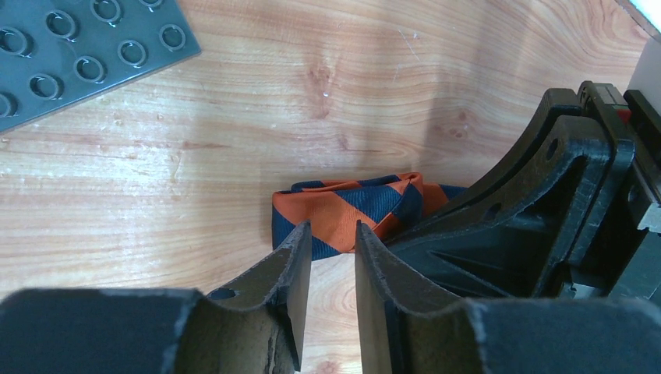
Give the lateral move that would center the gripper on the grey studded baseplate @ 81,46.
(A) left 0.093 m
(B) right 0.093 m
A
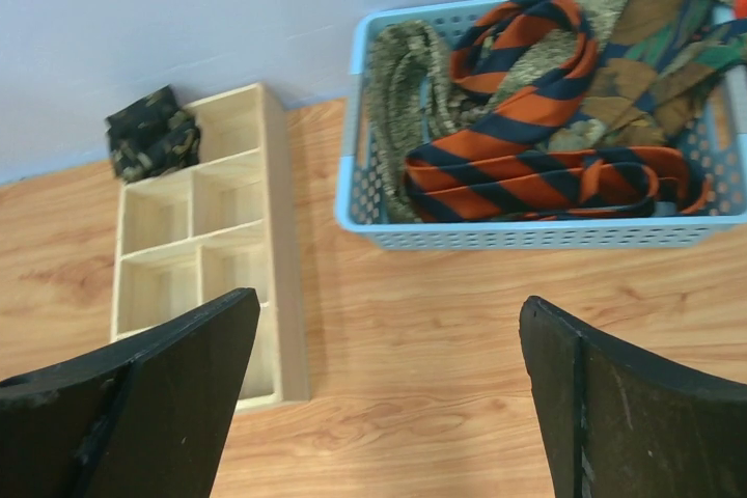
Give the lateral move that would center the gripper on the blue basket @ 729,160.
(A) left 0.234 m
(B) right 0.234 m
B
